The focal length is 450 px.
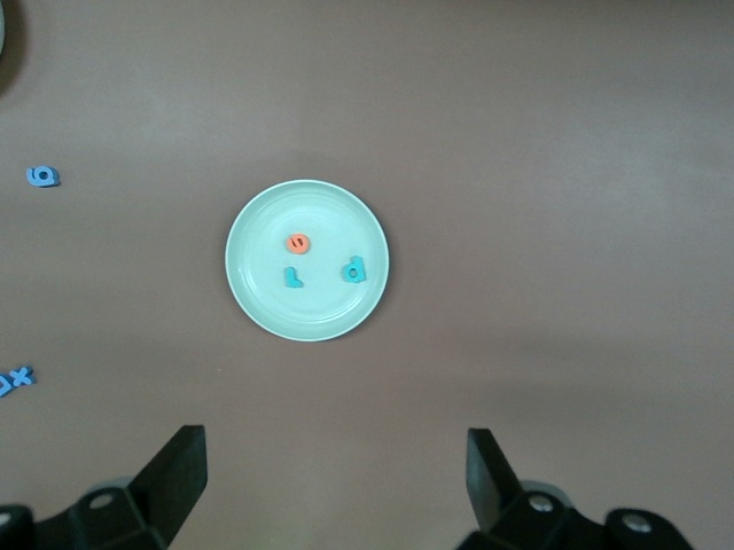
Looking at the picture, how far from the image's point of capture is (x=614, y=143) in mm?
538

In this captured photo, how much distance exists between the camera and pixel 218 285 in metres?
0.57

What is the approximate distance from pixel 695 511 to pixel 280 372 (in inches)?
23.67

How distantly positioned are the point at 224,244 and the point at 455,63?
36.0 cm

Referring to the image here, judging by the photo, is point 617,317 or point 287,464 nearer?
point 617,317

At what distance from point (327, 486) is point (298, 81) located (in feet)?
1.75

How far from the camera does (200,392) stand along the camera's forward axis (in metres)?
0.59

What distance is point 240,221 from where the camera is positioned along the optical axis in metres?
0.53

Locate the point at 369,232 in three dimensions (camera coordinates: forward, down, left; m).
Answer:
(0.549, -0.055, 0.000)

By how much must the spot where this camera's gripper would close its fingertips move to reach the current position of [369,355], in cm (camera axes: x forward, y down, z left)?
(41.9, 4.4, -1.1)

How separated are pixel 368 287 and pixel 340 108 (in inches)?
8.70

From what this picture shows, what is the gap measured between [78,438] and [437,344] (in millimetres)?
510

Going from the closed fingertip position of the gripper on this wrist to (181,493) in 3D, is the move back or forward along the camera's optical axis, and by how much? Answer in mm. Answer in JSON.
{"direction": "back", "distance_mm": 34}

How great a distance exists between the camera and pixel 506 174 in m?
0.55

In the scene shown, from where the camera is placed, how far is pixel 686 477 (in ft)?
1.97

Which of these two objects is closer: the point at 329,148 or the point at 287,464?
the point at 329,148

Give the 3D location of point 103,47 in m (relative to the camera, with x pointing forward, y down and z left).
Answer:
(0.530, -0.277, 0.321)

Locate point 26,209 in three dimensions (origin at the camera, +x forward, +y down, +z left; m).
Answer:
(0.561, -0.087, 0.438)

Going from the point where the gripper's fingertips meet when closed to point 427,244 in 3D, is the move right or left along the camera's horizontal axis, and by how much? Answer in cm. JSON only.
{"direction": "right", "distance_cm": 8.3}

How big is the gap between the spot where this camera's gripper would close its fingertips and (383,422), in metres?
0.45

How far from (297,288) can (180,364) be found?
192 millimetres

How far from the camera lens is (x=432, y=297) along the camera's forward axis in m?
0.57

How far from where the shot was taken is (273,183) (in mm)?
552

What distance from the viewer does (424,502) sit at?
61.3 cm
